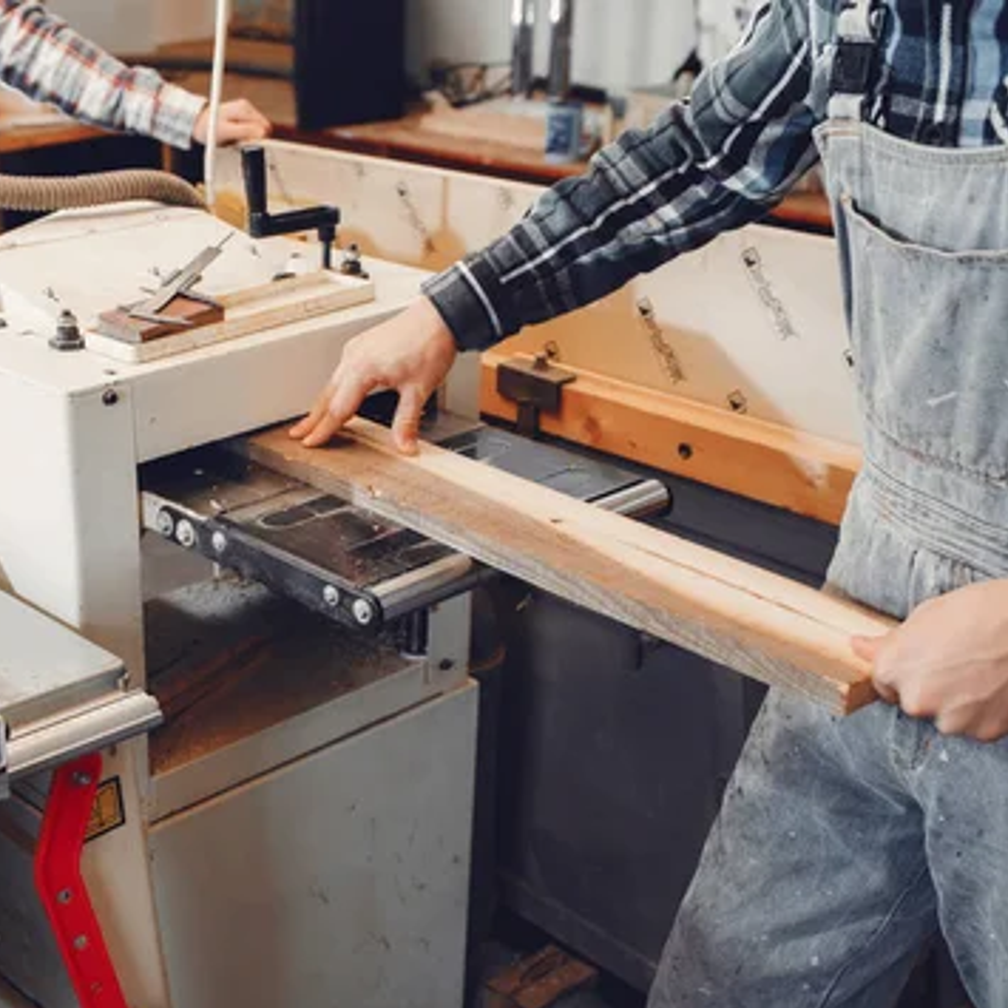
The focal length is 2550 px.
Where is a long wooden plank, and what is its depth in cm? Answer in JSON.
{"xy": [597, 563], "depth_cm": 272.1}
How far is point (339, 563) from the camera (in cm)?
282.3
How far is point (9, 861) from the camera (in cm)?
336.8
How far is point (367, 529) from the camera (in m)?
2.917
